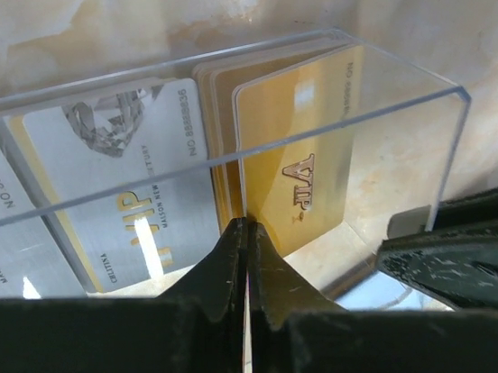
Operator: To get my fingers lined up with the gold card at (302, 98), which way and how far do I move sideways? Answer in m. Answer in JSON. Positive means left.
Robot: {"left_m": -0.020}
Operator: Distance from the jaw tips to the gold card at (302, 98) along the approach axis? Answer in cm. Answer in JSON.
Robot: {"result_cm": 3.1}
